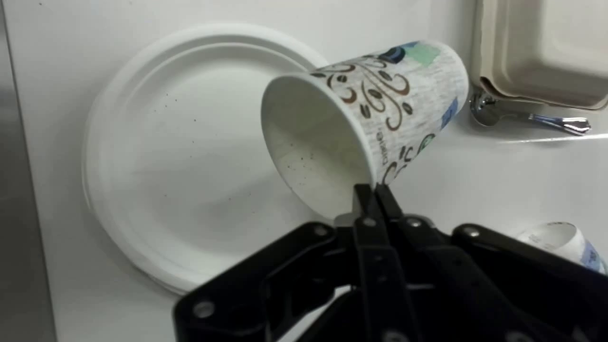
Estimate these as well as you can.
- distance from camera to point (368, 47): 32 cm
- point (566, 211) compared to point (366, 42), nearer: point (366, 42)
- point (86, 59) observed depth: 27 cm
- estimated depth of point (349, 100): 15 cm
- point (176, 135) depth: 28 cm
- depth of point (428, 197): 34 cm
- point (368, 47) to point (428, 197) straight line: 15 cm
